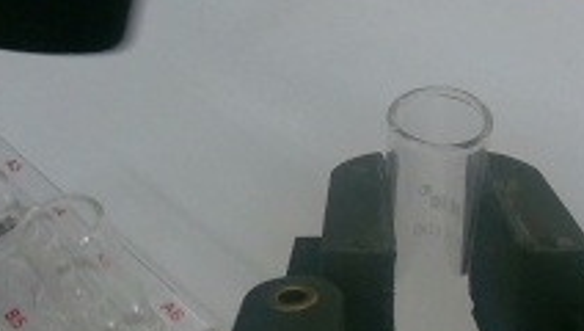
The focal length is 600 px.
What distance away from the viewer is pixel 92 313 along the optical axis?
0.14 meters

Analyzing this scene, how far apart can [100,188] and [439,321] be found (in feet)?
0.68

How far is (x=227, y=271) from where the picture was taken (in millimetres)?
231

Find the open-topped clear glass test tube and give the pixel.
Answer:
(436, 177)

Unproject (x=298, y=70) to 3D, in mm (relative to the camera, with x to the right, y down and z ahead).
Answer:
(5, -49, 320)

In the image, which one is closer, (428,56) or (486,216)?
(486,216)

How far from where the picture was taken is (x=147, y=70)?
33.2 cm

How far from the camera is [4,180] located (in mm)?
176

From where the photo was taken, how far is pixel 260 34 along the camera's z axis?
34.8 cm

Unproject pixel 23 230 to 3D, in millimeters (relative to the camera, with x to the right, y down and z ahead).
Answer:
(-66, 17, 161)

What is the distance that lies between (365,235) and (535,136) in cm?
21.2

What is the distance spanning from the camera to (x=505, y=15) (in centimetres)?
33.9

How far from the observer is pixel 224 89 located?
0.31 metres

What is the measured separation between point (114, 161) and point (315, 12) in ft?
0.49

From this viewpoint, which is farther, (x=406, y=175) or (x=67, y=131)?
(x=67, y=131)

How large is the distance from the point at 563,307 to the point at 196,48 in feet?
0.97

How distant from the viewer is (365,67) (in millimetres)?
316

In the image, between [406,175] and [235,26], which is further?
[235,26]
